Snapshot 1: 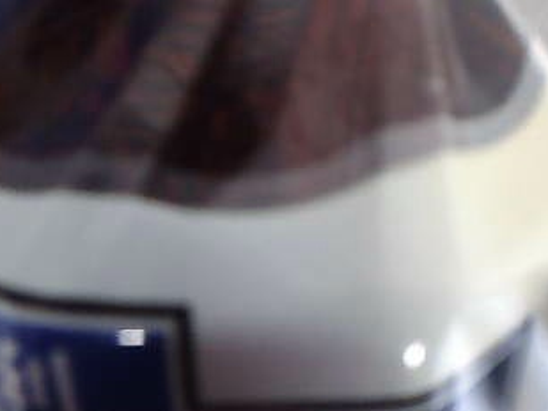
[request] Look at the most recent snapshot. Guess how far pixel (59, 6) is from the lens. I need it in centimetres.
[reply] ~22.0 centimetres
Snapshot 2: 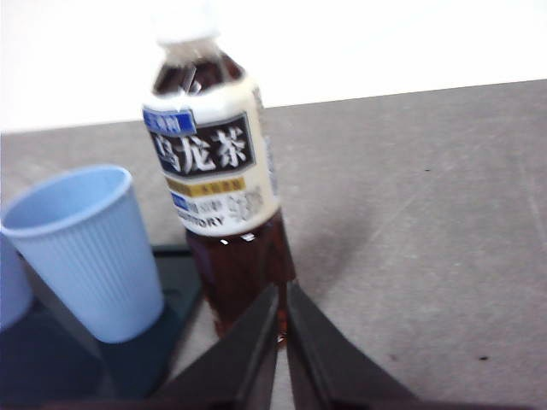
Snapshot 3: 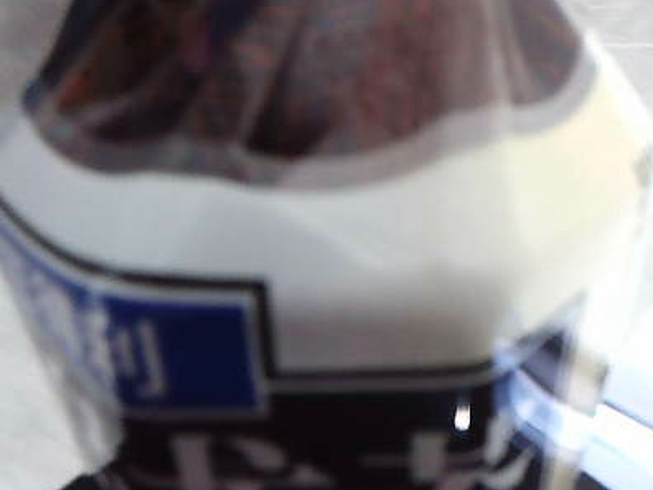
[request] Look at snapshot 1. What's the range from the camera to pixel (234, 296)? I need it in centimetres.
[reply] ~9.7 centimetres
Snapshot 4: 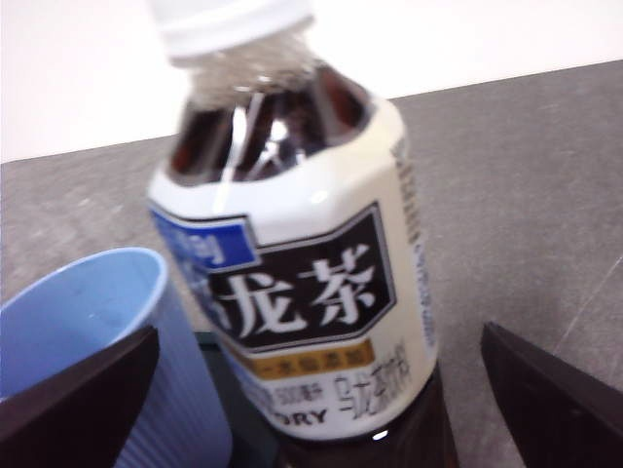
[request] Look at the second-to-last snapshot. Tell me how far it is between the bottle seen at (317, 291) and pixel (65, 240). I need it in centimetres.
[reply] ~7.6 centimetres
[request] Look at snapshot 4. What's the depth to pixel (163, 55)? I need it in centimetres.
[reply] ~61.1 centimetres
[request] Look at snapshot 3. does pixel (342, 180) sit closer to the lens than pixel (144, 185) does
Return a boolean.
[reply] false
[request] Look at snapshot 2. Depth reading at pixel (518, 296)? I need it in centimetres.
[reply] ~26.1 centimetres
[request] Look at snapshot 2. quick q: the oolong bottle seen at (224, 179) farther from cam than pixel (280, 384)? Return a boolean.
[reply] false
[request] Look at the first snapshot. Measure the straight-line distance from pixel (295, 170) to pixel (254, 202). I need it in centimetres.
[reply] ~3.9 centimetres
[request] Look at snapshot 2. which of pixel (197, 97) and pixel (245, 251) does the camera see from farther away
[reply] pixel (245, 251)
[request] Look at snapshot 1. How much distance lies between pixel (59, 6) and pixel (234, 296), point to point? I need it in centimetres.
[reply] ~14.8 centimetres
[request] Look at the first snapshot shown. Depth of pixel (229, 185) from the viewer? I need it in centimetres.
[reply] ~14.7 centimetres
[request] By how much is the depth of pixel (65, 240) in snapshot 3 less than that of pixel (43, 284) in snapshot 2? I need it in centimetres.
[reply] 23.2 centimetres
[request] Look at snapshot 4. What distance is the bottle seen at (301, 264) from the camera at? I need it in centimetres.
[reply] ~8.5 centimetres
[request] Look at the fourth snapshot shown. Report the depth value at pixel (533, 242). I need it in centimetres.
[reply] ~30.2 centimetres
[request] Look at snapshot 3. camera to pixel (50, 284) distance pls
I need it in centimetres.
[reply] ~12.4 centimetres
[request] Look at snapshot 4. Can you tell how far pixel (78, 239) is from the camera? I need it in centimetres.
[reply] ~49.6 centimetres
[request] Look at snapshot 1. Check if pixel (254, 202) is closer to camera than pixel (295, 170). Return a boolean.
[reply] true
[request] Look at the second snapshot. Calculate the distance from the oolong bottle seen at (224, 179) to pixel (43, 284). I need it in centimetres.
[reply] ~26.2 centimetres
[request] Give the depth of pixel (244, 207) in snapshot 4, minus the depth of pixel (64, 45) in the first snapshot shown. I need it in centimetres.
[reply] -12.5 centimetres
